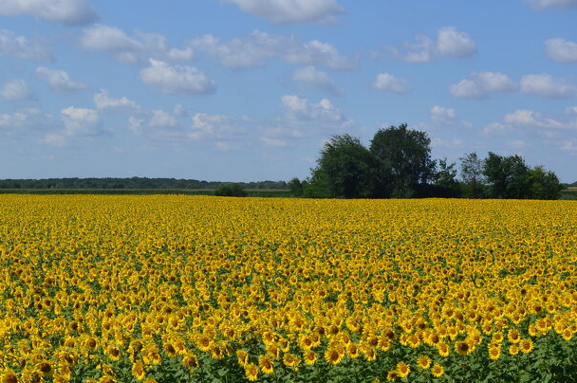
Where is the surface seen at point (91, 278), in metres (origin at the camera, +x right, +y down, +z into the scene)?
(-3.57, 1.57, 15.21)

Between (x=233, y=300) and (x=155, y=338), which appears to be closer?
(x=155, y=338)

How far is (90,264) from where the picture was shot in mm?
18174

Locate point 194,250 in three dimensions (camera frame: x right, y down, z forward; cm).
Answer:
(-239, 150, 2120)

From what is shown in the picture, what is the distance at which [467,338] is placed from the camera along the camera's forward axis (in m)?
8.82

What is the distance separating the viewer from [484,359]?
876 centimetres

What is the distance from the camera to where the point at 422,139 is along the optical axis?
79.1m

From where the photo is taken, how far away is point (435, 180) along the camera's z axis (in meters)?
77.6

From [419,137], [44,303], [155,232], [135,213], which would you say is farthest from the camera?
[419,137]

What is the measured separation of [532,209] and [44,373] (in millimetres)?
36643

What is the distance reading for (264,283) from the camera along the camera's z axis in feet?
50.5

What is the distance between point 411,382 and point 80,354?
3262 mm

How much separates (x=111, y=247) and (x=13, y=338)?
11.2 metres

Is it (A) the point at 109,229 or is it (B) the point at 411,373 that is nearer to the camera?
(B) the point at 411,373

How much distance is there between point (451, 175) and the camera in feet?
258

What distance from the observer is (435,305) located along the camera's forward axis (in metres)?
10.9

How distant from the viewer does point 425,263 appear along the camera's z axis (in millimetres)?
17796

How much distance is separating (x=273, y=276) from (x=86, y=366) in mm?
8227

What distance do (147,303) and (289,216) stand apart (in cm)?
2206

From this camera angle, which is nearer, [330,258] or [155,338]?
[155,338]

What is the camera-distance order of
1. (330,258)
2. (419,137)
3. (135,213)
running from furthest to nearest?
(419,137) > (135,213) > (330,258)

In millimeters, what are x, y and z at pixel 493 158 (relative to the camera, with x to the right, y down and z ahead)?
(18908, -3023, 75608)

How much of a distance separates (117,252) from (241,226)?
28.8 feet
